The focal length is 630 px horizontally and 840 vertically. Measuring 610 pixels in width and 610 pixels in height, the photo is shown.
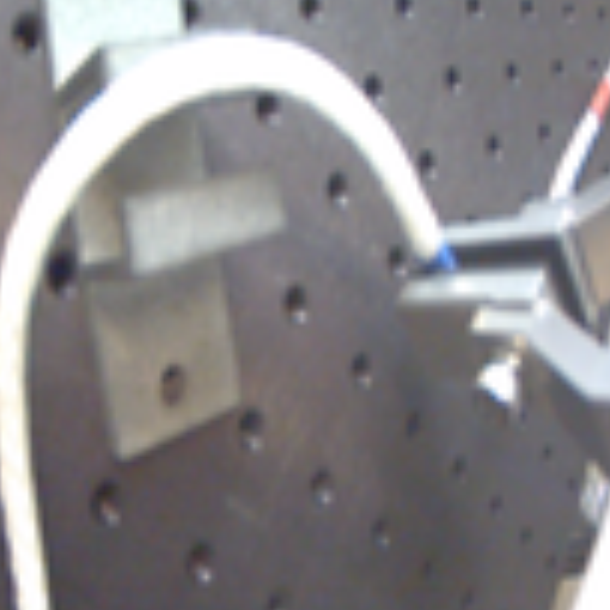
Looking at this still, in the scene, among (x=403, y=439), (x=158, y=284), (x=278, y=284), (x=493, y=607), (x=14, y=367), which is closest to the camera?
(x=14, y=367)

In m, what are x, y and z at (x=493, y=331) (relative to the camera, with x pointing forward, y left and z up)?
(0.105, -0.032, -0.004)

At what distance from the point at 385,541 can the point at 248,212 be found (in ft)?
0.294

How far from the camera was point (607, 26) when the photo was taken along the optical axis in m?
0.248

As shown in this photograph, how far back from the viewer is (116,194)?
0.361 feet

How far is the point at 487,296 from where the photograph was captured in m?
0.109

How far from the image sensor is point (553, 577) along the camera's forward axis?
22.0cm

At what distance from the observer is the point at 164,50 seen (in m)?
0.090

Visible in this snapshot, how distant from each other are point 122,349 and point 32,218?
0.037 metres

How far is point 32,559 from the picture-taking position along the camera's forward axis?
0.097 meters

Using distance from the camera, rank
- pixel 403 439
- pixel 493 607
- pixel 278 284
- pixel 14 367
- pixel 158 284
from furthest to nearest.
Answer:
pixel 493 607 > pixel 403 439 > pixel 278 284 > pixel 158 284 > pixel 14 367

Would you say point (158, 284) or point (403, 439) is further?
point (403, 439)

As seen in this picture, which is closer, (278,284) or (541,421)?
(278,284)

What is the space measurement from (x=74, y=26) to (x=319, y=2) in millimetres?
63

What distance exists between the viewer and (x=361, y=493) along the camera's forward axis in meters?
0.155

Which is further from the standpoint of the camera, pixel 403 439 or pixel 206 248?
pixel 403 439

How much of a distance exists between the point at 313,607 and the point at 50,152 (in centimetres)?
9.8

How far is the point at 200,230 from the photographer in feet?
0.312

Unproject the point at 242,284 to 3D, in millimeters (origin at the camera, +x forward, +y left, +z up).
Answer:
(132, 13, 3)

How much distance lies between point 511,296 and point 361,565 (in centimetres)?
7.5

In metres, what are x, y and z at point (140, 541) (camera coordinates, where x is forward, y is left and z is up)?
(0.117, 0.032, -0.035)

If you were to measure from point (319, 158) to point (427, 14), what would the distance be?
0.053 m

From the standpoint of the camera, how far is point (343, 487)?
151mm
